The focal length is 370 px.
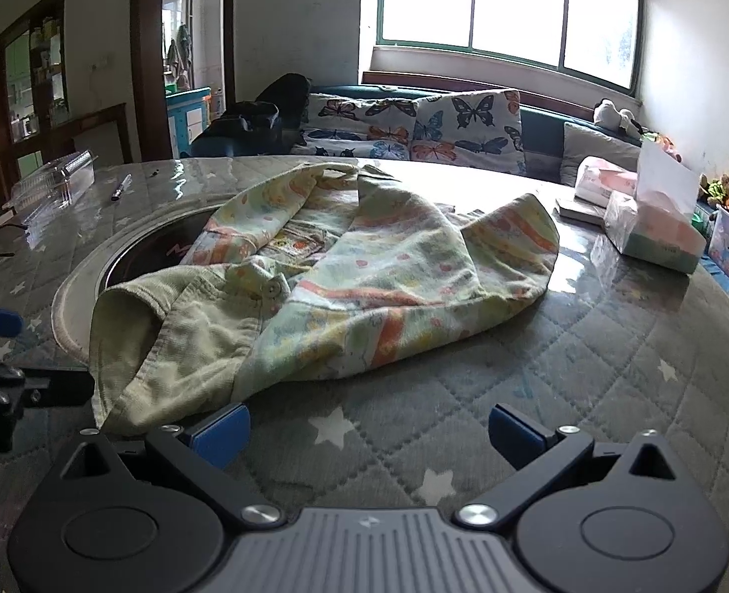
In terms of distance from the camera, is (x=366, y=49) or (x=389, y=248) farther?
(x=366, y=49)

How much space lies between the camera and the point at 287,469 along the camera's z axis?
160mm

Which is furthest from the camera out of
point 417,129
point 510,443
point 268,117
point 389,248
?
point 417,129

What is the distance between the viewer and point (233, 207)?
32.1 centimetres

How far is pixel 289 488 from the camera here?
152mm

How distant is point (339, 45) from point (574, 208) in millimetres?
1927

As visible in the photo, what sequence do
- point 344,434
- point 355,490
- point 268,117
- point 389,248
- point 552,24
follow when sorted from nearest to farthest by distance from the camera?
point 355,490 < point 344,434 < point 389,248 < point 268,117 < point 552,24

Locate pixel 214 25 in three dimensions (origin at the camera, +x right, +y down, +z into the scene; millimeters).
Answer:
(-1750, -3215, 3254)

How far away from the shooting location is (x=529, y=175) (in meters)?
1.804

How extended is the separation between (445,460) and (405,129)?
6.065 ft

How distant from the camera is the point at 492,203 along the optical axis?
17.64 inches

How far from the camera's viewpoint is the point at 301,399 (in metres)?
0.195

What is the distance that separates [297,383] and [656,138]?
2.586 metres

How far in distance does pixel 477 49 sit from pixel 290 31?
1.369 metres

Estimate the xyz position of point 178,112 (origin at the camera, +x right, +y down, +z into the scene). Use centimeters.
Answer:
(-169.3, -170.2, 280.1)

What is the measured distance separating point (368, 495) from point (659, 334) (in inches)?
10.92

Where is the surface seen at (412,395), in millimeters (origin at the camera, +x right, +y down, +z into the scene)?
(27, 55, 200)

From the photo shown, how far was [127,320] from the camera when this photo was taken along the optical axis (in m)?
0.193

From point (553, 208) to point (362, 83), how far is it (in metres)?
2.076

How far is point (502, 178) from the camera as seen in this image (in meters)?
0.552

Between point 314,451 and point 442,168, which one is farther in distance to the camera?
point 442,168

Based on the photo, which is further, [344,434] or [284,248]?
[284,248]

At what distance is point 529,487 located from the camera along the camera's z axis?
61 millimetres
